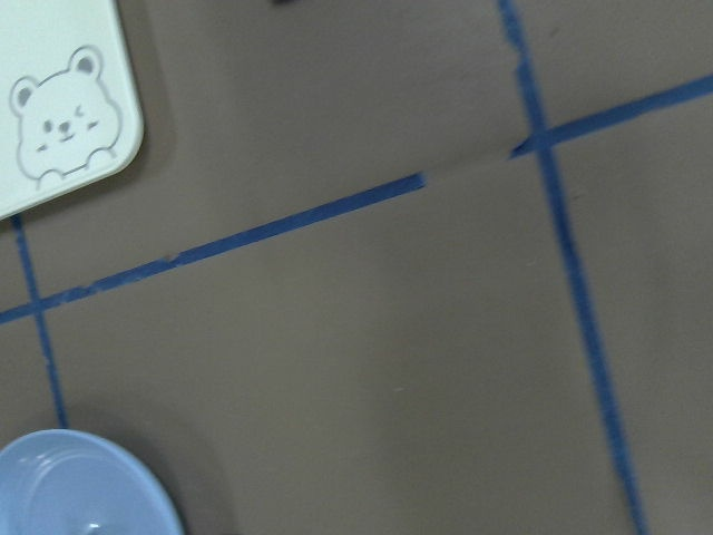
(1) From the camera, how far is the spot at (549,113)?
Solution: about 11.9 inches
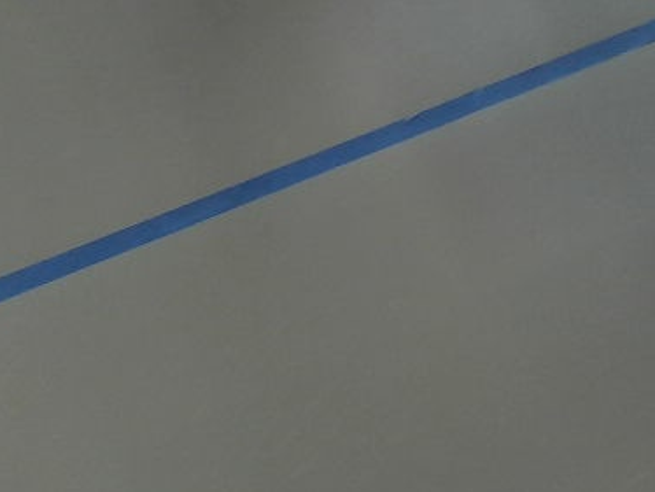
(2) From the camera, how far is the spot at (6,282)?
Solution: about 13.4 inches
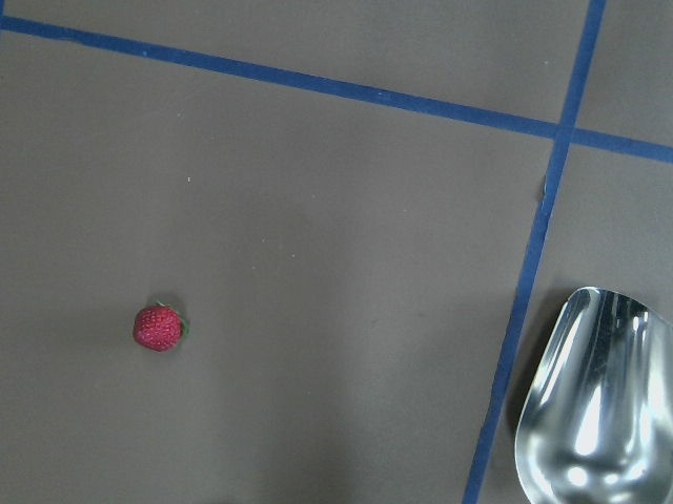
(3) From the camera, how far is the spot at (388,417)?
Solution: about 13.4 inches
